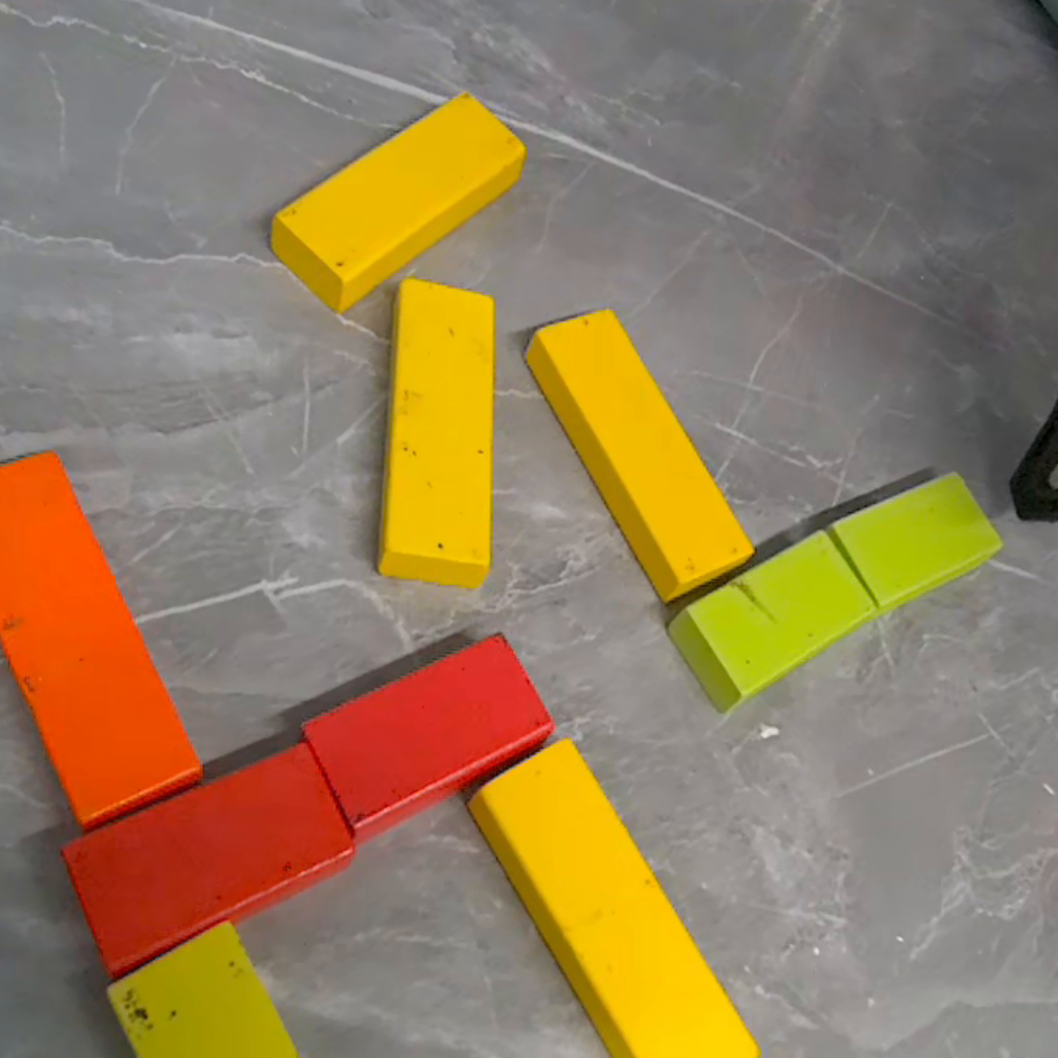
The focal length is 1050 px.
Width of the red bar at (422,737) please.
Approximately 3.2 centimeters.

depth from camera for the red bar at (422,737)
Approximately 26.7 centimeters.

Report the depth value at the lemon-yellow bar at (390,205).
Approximately 33.1 centimeters.

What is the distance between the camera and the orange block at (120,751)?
Approximately 24.4 centimeters.

